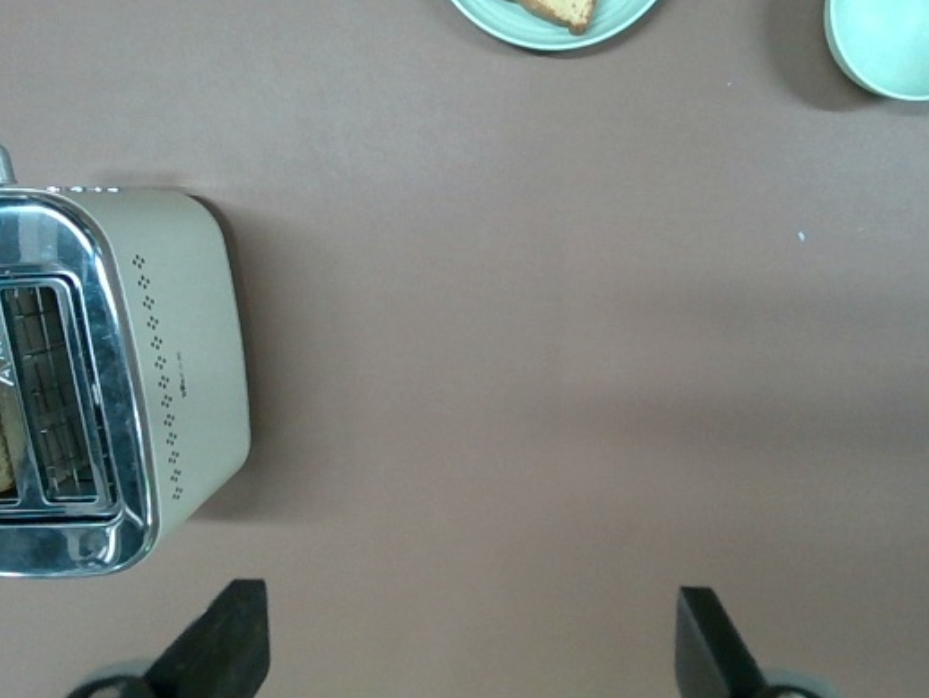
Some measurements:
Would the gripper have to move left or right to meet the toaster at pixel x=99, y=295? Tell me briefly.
Pretty sure it's left.
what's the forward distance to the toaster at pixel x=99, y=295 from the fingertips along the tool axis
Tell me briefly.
Something like 0.254 m.
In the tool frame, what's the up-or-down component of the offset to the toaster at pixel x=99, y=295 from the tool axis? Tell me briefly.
Moving 0.080 m up aligns it.
